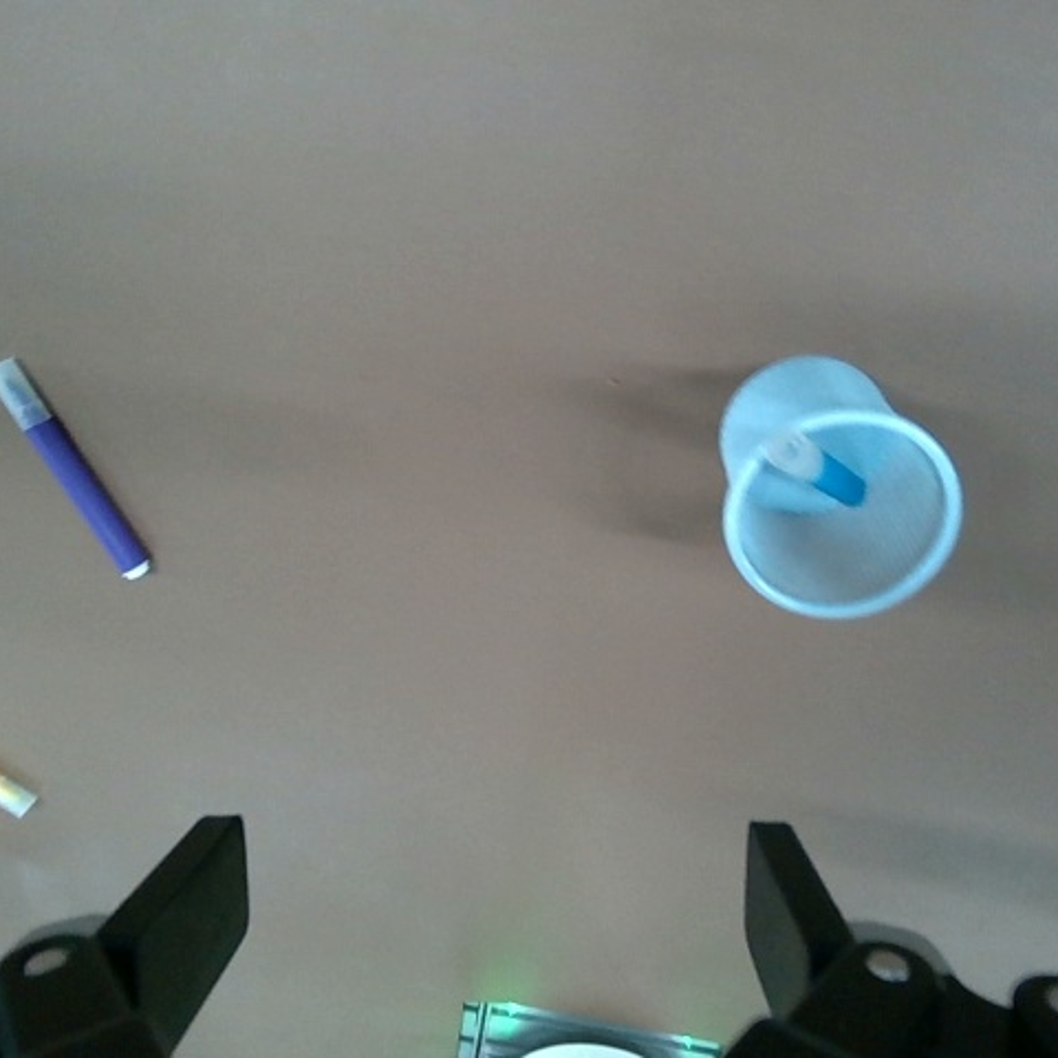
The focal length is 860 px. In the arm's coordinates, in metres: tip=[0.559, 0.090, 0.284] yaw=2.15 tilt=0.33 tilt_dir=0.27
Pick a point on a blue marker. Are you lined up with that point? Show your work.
Blue marker: pixel (821, 472)
Spot straight below the gripper: (592, 409)
Error right in the image: about 0.093 m
Error up in the image: about 0.006 m (as if seen from straight overhead; perspective puts the point's pixel below the landing spot)
Image right, in the arm's axes = (cos(yaw), sin(yaw)) = (cos(2.15), sin(2.15)) = (-0.547, 0.837)
Image up, in the arm's axes = (-sin(yaw), cos(yaw)) = (-0.837, -0.547)
Move = error right * image right + error up * image up = 0.093 * (-0.547, 0.837) + 0.006 * (-0.837, -0.547) = (-0.056, 0.075) m
Goal = tip + move = (0.559, 0.090) + (-0.056, 0.075) = (0.503, 0.165) m
Length of the move = sqrt((-0.056)^2 + 0.075^2) = 0.094 m
Lined up (within 0.02 m)? 0.094 >= 0.02, so no
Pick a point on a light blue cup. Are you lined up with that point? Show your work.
Light blue cup: pixel (898, 497)
Spot straight below the gripper: (592, 409)
Error right in the image: about 0.141 m
Error up in the image: about -0.025 m
Image right, in the arm's axes = (cos(yaw), sin(yaw)) = (cos(2.15), sin(2.15)) = (-0.547, 0.837)
Image up, in the arm's axes = (-sin(yaw), cos(yaw)) = (-0.837, -0.547)
Move = error right * image right + error up * image up = 0.141 * (-0.547, 0.837) + (-0.025) * (-0.837, -0.547) = (-0.056, 0.132) m
Goal = tip + move = (0.559, 0.090) + (-0.056, 0.132) = (0.503, 0.222) m
Length of the move = sqrt((-0.056)^2 + 0.132^2) = 0.143 m
Lined up (within 0.02 m)? 0.143 >= 0.02, so no
